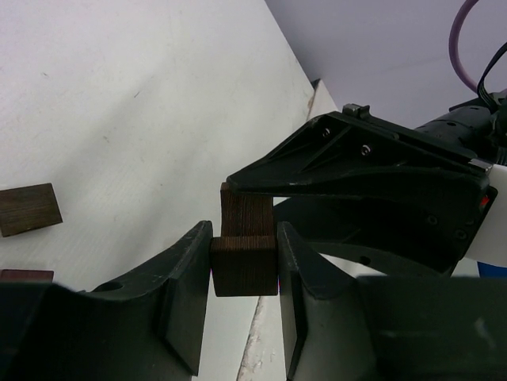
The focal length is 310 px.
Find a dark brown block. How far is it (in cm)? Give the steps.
Position in the image: (28, 208)
Edges: (21, 187), (32, 229)
Size in the image = sqrt((32 - 21)^2 + (229 - 187)^2) = 43 px
True size: about 3.1 cm
Distance = focal length * true size / size in the image = 310 * 3.1 / 43 = 22.3 cm
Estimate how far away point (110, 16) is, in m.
0.323
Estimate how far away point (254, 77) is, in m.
0.528
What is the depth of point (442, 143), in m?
0.170
